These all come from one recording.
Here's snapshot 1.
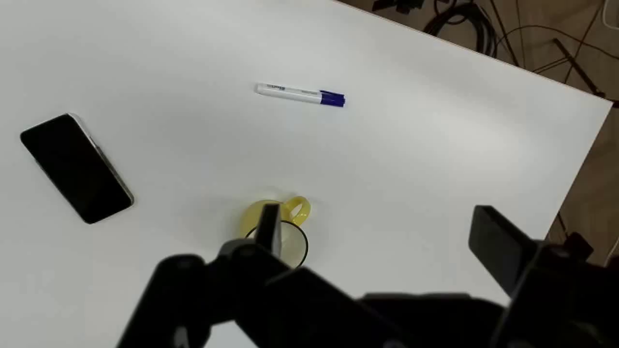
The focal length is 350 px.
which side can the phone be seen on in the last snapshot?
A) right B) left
B)
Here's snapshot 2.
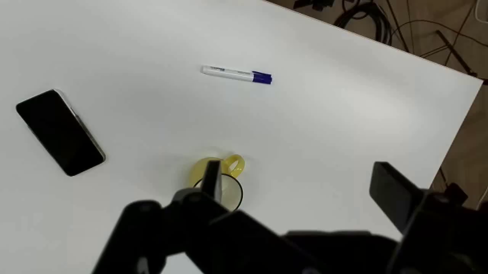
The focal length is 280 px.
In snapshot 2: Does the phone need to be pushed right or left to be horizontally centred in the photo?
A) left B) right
B)
